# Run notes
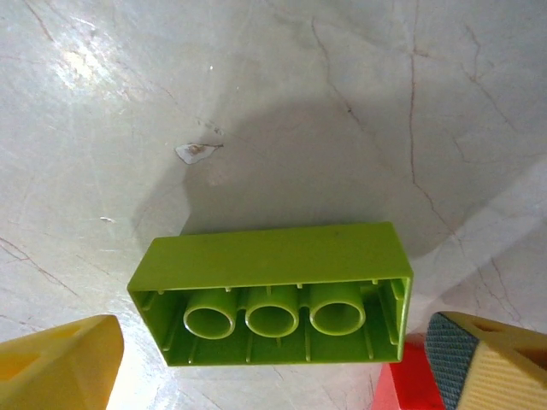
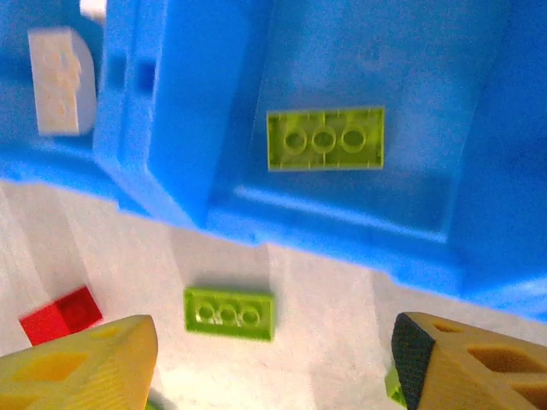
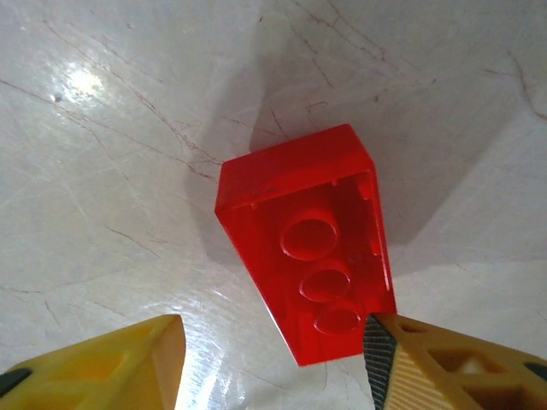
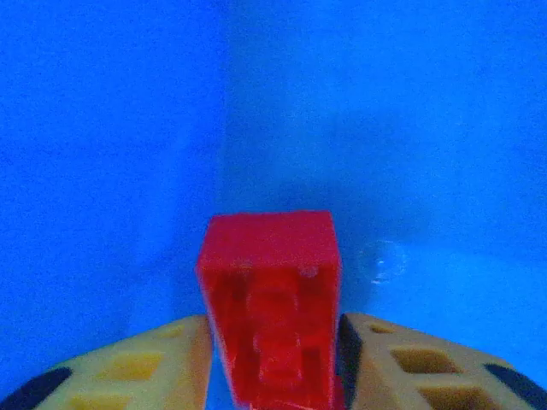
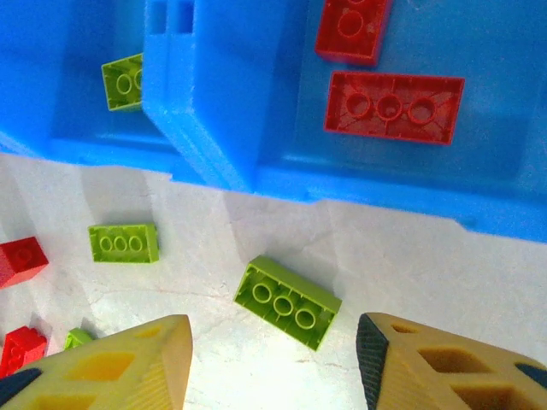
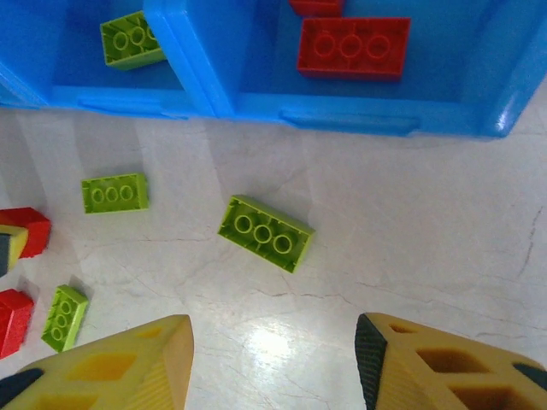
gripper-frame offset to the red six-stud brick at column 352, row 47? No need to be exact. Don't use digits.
right: two inches / up: three inches / forward: six inches
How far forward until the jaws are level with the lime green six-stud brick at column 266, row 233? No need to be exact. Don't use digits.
six inches
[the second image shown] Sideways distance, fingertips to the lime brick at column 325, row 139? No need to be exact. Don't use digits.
right: one inch
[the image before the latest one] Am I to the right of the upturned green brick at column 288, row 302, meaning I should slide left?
no
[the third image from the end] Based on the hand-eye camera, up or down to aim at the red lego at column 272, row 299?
up
